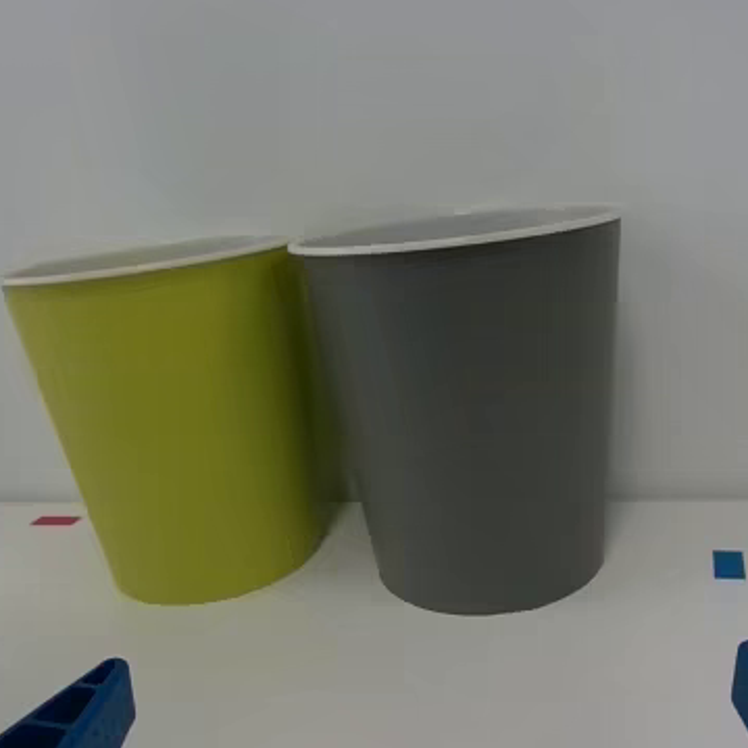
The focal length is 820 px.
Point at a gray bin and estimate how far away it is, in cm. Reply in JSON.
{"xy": [474, 396], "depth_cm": 44.6}
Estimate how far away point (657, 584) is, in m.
0.513
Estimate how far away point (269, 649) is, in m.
0.495
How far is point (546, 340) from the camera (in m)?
0.440
